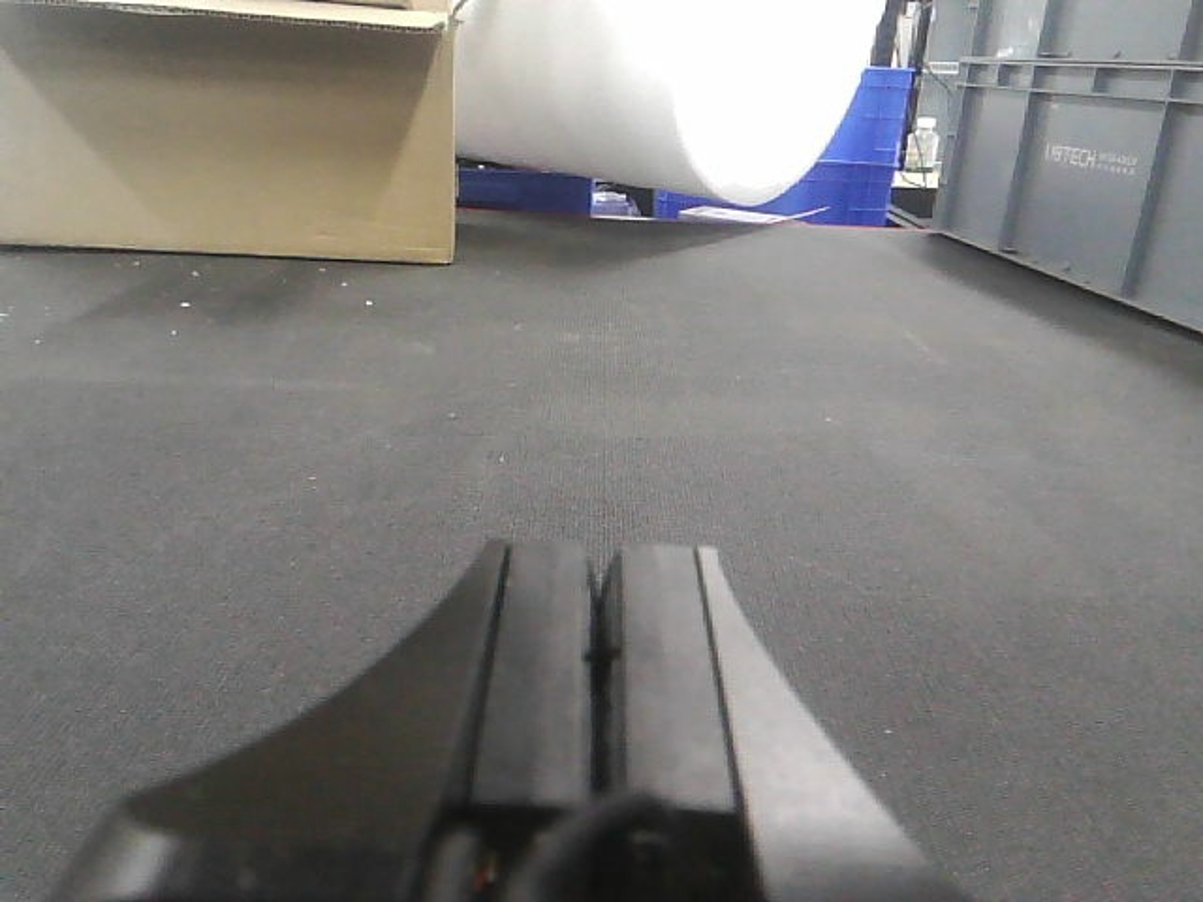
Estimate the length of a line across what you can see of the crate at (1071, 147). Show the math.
Real size ≈ 22.3 cm
Edges: (1069, 280), (1073, 64)
Size in the image = √((1073 − 1069)² + (280 − 64)²) = 216 px
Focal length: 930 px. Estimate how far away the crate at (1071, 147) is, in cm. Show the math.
Depth = focal length × real size / size in the image = 930 × 22.3 / 216 = 96.0 cm
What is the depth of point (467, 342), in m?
0.719
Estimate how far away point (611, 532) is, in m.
0.443
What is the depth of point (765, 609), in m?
0.390
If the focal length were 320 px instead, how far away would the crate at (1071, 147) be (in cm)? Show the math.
Depth = focal length × real size / size in the image = 320 × 22.3 / 216 = 33.0 cm
